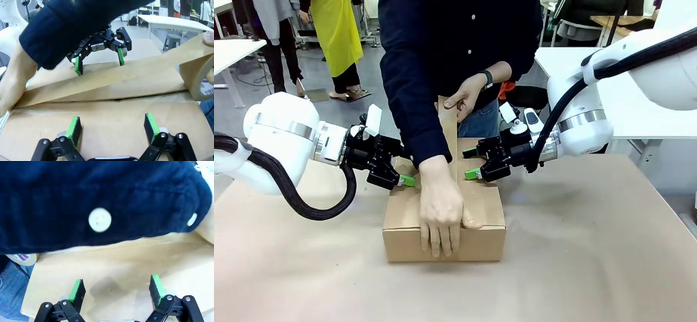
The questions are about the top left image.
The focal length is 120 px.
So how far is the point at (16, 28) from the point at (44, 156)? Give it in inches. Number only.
25.6
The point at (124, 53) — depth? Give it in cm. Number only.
26.1
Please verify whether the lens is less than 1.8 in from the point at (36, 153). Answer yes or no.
no
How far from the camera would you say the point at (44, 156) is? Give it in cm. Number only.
7.7
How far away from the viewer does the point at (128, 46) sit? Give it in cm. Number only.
25.5
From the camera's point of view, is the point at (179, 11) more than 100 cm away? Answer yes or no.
yes
